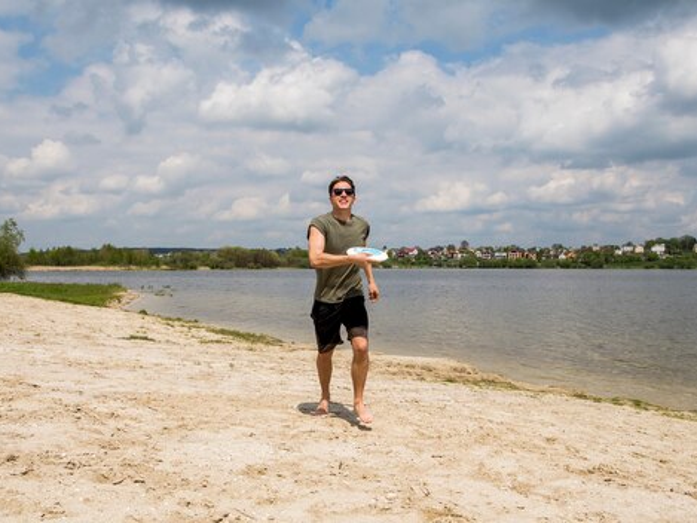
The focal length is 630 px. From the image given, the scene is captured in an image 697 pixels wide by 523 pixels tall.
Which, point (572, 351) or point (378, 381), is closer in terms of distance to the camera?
point (378, 381)

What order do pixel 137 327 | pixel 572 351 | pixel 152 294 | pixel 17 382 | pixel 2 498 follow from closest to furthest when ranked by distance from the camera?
pixel 2 498 → pixel 17 382 → pixel 137 327 → pixel 572 351 → pixel 152 294

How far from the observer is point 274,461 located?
19.1 ft

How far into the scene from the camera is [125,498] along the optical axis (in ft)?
15.6

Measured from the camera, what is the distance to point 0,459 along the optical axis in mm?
5240

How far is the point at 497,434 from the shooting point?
296 inches

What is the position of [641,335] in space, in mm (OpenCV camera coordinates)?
(14156, 3564, 30889)

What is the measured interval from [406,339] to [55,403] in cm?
2179

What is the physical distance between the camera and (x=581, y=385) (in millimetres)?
16846

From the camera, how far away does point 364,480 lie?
18.0 ft

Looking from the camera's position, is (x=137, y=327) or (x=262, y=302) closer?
(x=137, y=327)

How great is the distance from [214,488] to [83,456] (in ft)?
4.23

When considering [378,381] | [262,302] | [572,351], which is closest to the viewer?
[378,381]

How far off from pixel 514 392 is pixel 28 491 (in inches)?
382

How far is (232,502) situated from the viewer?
15.9 feet

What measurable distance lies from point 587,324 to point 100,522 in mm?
34807

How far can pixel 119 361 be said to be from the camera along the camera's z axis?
1150cm

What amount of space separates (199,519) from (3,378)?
5.17 meters

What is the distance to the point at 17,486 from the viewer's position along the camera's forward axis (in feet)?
15.6

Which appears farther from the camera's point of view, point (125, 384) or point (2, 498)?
point (125, 384)

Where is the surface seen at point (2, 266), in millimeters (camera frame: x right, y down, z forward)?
(-36862, 566, 67089)

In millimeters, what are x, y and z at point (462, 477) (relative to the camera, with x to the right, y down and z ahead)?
(1044, 1975, 5807)

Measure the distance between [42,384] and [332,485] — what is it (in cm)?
483
